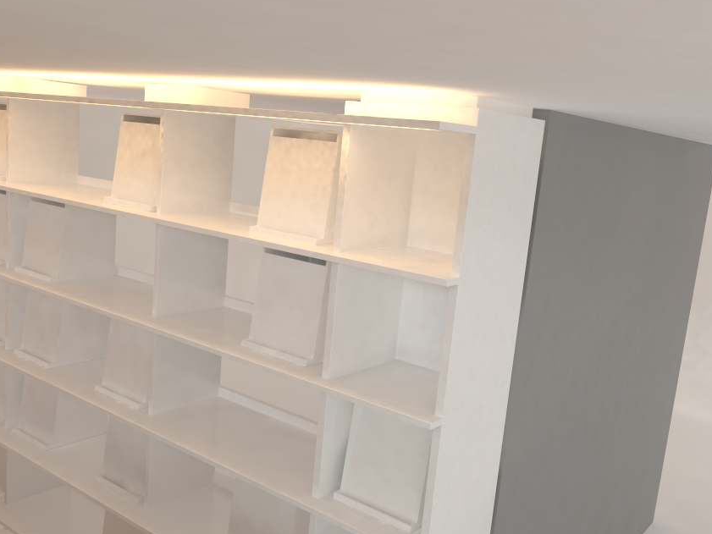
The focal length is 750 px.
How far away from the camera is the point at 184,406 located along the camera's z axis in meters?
2.53

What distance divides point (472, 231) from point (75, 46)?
2.90 ft

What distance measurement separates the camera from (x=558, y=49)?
83 centimetres

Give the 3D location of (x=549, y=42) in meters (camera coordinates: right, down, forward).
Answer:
(0.20, -0.23, 0.79)

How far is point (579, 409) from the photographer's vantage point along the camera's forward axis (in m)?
2.47

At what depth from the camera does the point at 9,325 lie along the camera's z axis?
2947 millimetres

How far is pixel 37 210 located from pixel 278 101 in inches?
39.2

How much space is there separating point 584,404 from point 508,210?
1.01 m

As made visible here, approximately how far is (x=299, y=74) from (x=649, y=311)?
1.99m

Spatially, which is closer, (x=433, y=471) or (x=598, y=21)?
(x=598, y=21)

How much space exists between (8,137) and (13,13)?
81.4 inches

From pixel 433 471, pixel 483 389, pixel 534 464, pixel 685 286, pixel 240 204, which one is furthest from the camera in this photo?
pixel 685 286

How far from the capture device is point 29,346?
2.91 metres

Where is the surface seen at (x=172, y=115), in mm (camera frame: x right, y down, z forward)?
(-559, -461, 2292)

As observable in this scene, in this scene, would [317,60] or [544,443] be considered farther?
[544,443]

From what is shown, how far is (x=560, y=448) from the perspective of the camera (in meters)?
2.39

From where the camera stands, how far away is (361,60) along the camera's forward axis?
113 centimetres

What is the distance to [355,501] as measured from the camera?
193 cm

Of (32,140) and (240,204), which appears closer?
(240,204)

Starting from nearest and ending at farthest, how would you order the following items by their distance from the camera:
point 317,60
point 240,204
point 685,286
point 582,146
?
1. point 317,60
2. point 582,146
3. point 240,204
4. point 685,286

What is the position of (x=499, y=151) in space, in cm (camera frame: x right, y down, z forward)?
(33, -26, 171)

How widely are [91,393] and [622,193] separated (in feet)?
6.24

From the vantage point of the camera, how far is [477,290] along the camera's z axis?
1.74 metres
